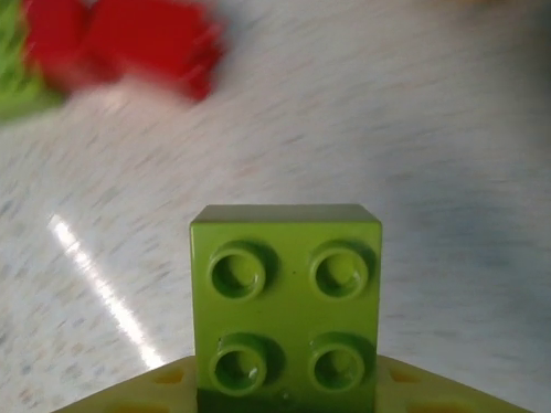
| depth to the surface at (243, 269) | 6.8 cm |
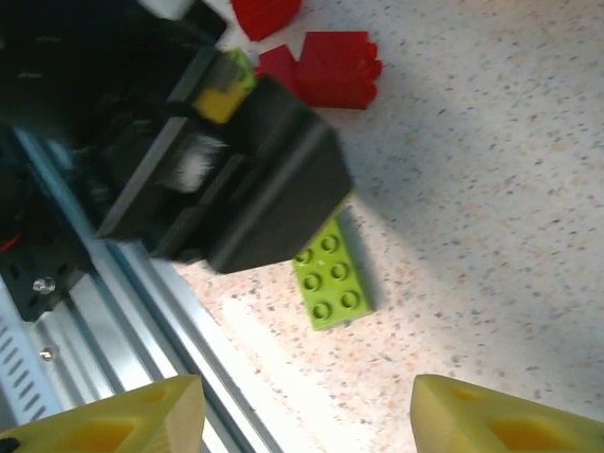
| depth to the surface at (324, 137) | 12.1 cm |
